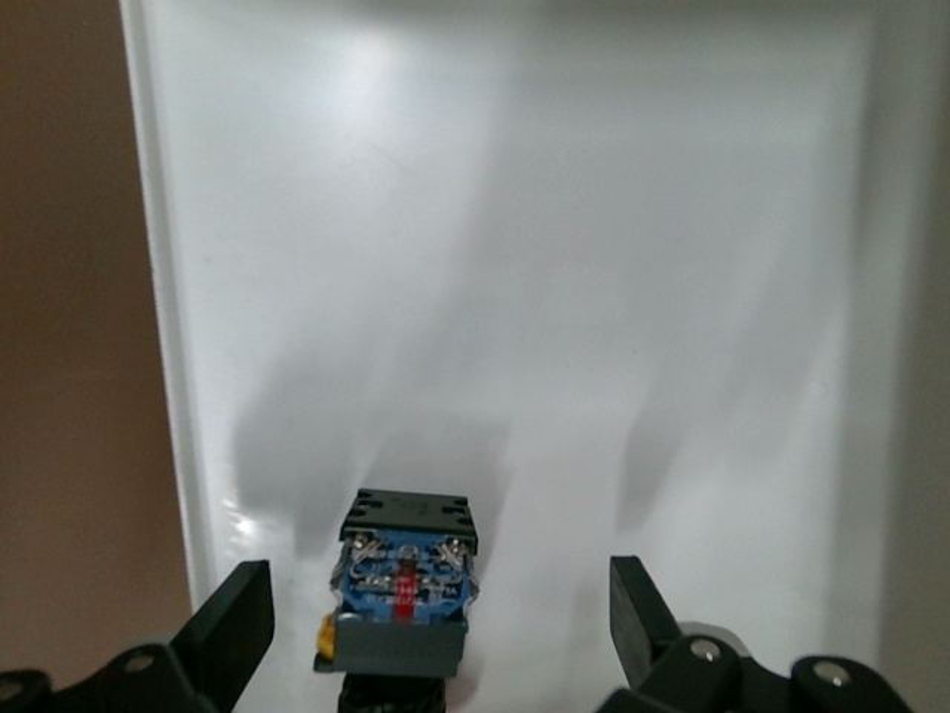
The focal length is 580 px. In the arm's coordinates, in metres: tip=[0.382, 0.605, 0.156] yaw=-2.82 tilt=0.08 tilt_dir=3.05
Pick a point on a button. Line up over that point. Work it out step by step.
Button: pixel (404, 578)
Spot straight below the gripper: (440, 568)
Gap right in the picture: about -0.009 m
Gap up in the picture: about 0.006 m
Picture right, in the arm's axes = (cos(yaw), sin(yaw)) = (cos(-2.82), sin(-2.82)) = (-0.949, -0.316)
Picture up, in the arm's axes = (-sin(yaw), cos(yaw)) = (0.316, -0.949)
Move = gap right * picture right + gap up * picture up = -0.009 * (-0.949, -0.316) + 0.006 * (0.316, -0.949) = (0.010, -0.003) m
New position = tip + move = (0.382, 0.605) + (0.010, -0.003) = (0.392, 0.602) m
Length of the move = sqrt(0.010^2 + (-0.003)^2) = 0.010 m
Lined up already (within 0.02 m)? 0.010 < 0.02, so yes
